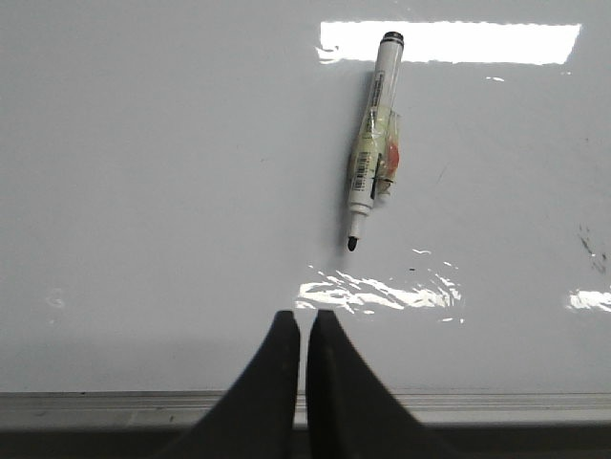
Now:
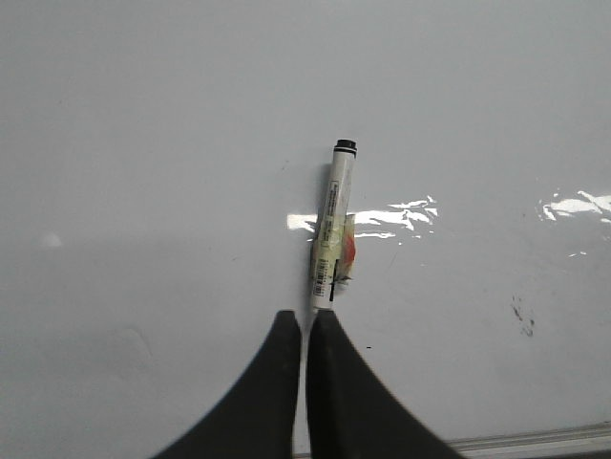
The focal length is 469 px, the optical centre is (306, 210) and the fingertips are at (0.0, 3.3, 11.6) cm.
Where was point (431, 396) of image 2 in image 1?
[488, 334]
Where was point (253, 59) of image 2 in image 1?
out of view
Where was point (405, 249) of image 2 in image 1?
[454, 165]
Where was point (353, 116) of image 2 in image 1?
[401, 17]
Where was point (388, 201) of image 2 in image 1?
[435, 113]
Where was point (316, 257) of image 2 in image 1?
[357, 152]
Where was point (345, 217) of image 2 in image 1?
[390, 111]
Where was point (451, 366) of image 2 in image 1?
[510, 301]
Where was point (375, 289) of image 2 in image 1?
[420, 205]
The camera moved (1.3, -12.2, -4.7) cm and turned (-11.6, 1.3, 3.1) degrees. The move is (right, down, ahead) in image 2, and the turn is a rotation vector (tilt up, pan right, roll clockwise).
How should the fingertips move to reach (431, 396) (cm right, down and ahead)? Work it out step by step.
Match in image 1: (488, 334)
Lens distortion: small
Corrected for the turn = (488, 334) rotated by (11.6, -1.3, -3.1) degrees = (474, 226)
Parallax in y = 226 - 396 = -170 px
Pixels from centre = 226 - 210 = 16 px
Depth = (focal length * move down - pixels from centre * move ahead) / parallax = (469 * (-12.2) - 16 * (-4.7)) / (-170) = (-5721.8 - (-75.2)) / (-170) = -5646.6 / (-170) = 33.2 cm
Right of the camera ≈ 8.8 cm
Down from the camera ≈ 13.0 cm
From the fingertips = (right, down, depth) - fingertips = (8.8, 13.0, 33.2) - (0.0, 3.3, 11.6) = (8.8, 9.7, 21.6) cm
Between the fingers? no
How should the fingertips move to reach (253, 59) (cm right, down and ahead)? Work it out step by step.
Match in image 1: out of view, so can't triangulate
Depth by eye ≈ 33.4 cm
Right of the camera ≈ -3.7 cm
Down from the camera ≈ -10.6 cm
From the fingertips = (right, down, depth) - fingertips = (-3.7, -10.6, 33.4) - (0.0, 3.3, 11.6) = (-3.7, -13.9, 21.8) cm
Between the fingers? no
